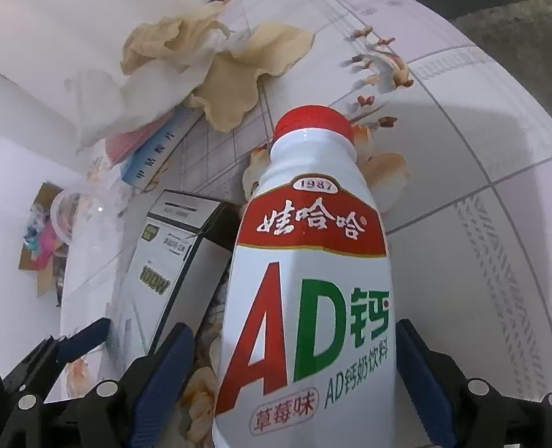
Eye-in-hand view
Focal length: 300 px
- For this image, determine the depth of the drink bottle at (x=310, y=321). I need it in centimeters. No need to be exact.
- Its depth is about 8 centimeters.
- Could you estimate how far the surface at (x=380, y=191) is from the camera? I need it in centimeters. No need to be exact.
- Somewhere near 14 centimeters.
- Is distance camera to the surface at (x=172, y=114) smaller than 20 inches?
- yes
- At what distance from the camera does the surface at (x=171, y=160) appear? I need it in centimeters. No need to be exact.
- Its depth is about 29 centimeters.
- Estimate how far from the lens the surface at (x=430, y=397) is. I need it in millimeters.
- It's about 71 millimeters away.
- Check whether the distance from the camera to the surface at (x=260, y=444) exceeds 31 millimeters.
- yes
